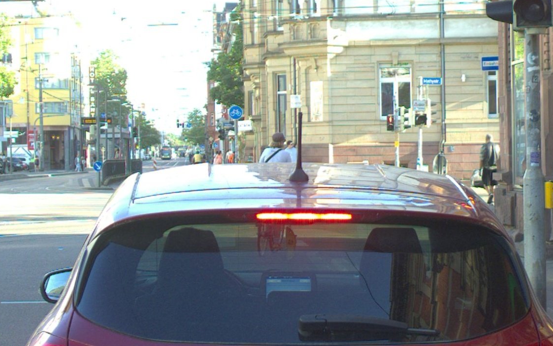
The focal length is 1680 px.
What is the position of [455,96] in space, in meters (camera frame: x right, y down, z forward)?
(6.67, -2.83, 62.49)

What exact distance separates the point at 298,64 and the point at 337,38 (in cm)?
730

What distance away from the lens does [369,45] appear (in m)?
62.7

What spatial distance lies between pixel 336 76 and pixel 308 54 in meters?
1.45

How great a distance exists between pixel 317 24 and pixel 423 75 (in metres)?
4.44

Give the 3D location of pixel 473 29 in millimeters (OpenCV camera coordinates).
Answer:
(7330, -5304, 62232)

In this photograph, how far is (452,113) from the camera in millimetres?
62471

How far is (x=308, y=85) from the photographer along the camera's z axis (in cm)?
6823

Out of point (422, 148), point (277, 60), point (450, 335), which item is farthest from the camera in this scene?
point (277, 60)

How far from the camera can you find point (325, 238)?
446cm

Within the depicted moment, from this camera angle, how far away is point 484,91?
62.2 metres

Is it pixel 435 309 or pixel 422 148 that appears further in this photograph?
pixel 422 148

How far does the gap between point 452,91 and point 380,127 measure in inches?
118

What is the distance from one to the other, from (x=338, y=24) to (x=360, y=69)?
192 centimetres

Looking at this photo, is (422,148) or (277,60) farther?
(277,60)

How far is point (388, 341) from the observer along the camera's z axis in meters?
4.18

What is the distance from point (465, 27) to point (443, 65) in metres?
1.63

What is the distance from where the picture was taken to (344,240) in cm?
440

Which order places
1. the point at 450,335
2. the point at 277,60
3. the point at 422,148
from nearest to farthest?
the point at 450,335, the point at 422,148, the point at 277,60

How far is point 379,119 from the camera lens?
62.8 metres

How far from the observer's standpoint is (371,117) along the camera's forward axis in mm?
62765

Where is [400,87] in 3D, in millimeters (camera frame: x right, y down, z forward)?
(5058, -3456, 68407)

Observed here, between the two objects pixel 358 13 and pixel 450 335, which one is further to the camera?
pixel 358 13
